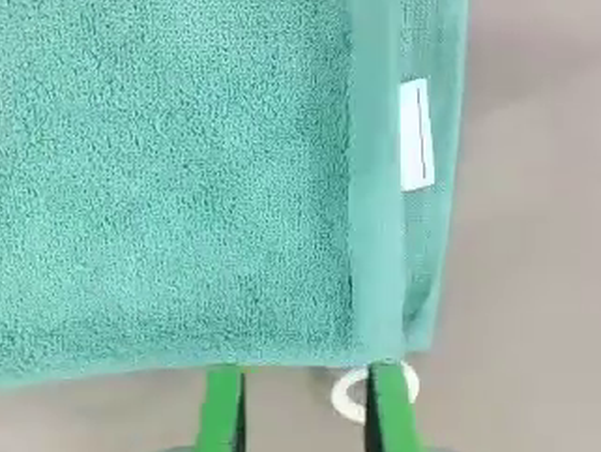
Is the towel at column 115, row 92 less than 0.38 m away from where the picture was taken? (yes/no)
yes
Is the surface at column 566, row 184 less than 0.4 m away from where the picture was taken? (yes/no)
yes
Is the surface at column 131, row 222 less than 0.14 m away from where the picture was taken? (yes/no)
no
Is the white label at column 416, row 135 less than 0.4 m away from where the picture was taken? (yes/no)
yes
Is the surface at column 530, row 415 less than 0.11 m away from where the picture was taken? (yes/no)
no
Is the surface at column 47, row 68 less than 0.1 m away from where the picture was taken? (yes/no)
no
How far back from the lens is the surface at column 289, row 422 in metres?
0.23
